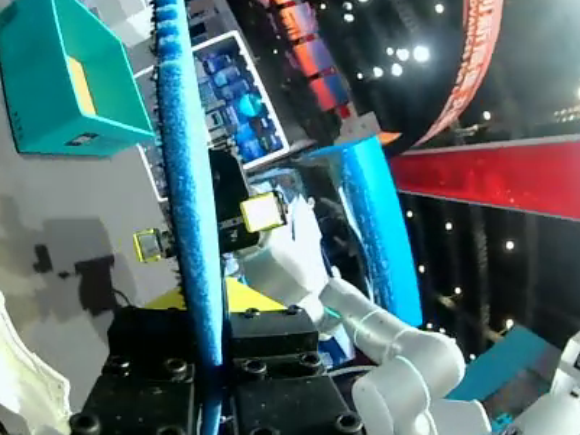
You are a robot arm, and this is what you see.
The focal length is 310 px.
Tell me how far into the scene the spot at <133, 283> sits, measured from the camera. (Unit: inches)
about 24.0 in
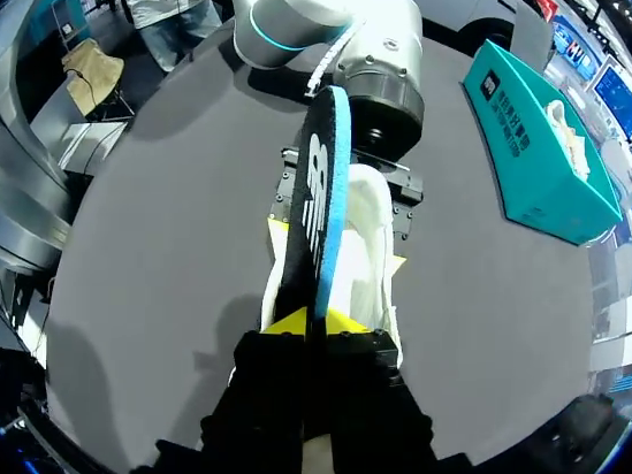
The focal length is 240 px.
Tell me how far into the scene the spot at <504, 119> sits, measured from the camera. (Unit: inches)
about 11.1 in
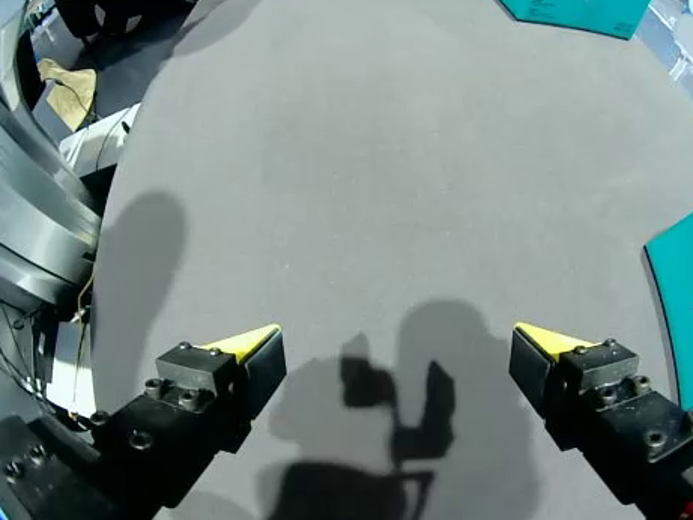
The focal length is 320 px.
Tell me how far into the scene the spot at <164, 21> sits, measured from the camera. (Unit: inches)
about 67.4 in
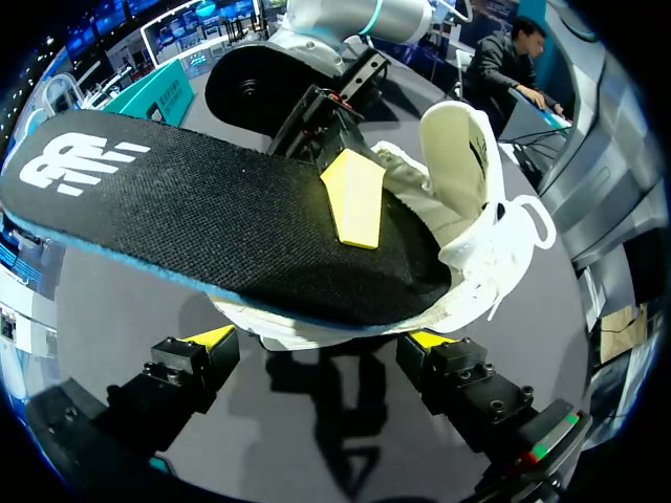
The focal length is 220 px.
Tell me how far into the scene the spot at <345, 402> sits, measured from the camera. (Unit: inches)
about 6.1 in
